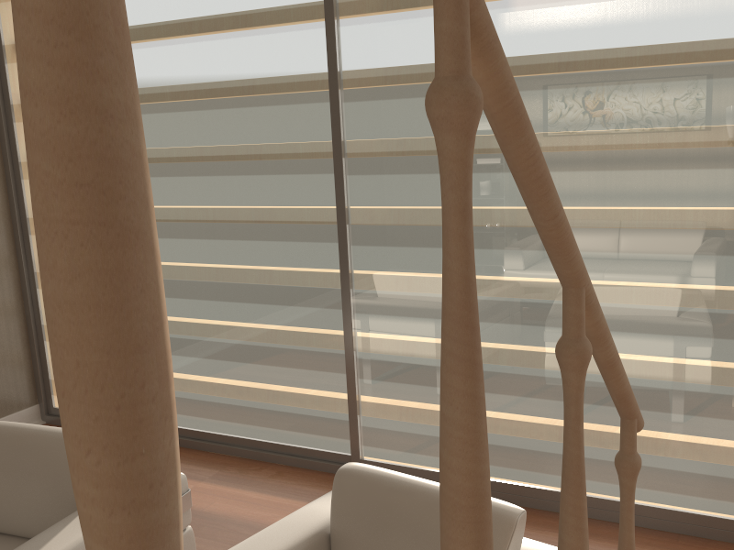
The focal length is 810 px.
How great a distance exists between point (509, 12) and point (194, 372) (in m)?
2.45

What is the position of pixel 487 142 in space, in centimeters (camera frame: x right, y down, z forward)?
(50, -54, 334)

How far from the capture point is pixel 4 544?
8.74ft

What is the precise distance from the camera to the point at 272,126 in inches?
152

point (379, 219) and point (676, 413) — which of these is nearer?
point (676, 413)

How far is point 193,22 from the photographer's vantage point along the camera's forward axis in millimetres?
3964

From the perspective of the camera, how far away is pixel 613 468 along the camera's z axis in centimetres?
334

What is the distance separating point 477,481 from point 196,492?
3.38m

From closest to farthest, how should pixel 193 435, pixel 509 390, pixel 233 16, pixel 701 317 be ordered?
pixel 701 317
pixel 509 390
pixel 233 16
pixel 193 435

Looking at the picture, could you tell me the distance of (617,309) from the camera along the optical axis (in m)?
3.21

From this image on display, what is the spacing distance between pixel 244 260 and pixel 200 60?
3.23 ft

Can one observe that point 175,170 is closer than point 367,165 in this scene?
No

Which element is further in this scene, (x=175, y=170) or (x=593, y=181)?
(x=175, y=170)

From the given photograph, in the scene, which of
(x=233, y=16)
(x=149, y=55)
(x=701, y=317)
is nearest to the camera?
(x=701, y=317)

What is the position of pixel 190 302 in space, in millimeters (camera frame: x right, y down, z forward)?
(-927, 143, 4297)

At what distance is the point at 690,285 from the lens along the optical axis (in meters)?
3.06

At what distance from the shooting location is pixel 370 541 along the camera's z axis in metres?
2.18

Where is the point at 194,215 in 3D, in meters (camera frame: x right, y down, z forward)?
(-0.87, -0.30, 4.18)

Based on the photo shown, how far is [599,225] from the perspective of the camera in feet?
10.5

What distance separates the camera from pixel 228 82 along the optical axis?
3.93 meters

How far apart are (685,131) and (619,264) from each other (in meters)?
0.55

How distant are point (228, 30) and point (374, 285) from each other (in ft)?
4.54

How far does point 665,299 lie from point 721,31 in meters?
0.99
